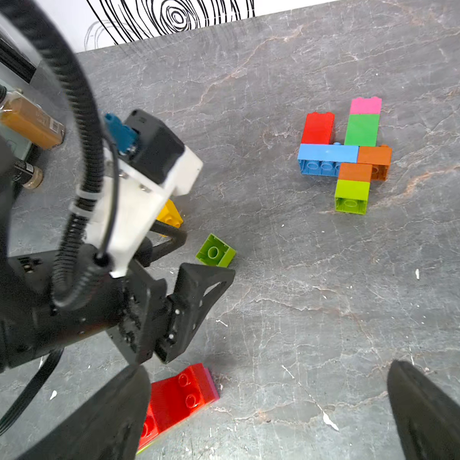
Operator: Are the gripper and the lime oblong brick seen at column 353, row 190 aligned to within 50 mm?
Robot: Nope.
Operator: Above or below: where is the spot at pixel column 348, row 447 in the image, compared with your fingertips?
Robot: Below.
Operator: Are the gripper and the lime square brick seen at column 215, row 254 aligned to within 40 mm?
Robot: Nope.
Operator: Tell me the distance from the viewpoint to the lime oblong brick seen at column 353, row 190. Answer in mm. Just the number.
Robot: 257
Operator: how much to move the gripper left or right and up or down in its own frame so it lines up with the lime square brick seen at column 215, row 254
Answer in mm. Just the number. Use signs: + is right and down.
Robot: (-64, 72)
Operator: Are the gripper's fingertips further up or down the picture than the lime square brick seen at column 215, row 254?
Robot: Down.
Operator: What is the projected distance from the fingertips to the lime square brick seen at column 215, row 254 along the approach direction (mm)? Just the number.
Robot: 195
